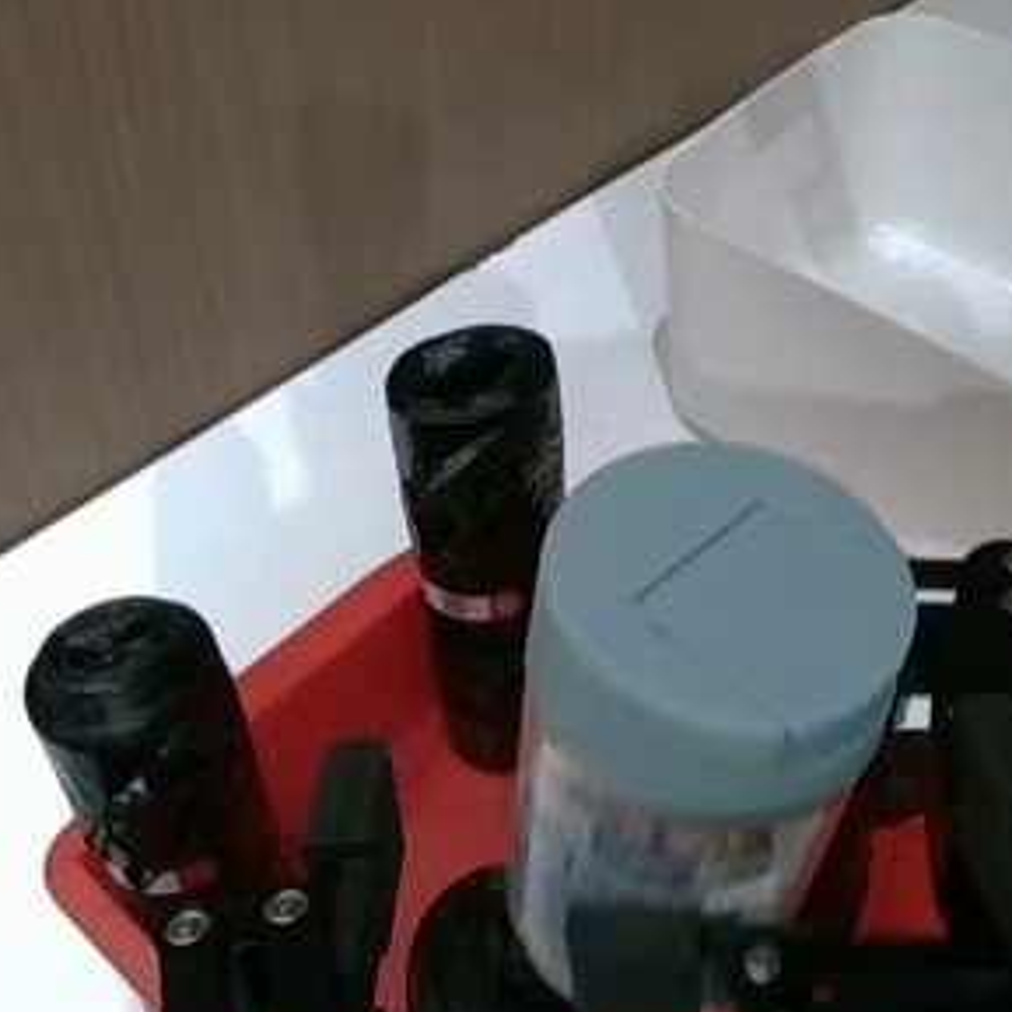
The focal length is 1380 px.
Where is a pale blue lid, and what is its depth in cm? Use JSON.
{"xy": [723, 611], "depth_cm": 17.3}
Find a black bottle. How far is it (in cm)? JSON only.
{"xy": [470, 397], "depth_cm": 37.0}
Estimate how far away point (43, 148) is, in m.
0.465
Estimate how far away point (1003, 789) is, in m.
0.166
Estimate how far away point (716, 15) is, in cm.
72.3
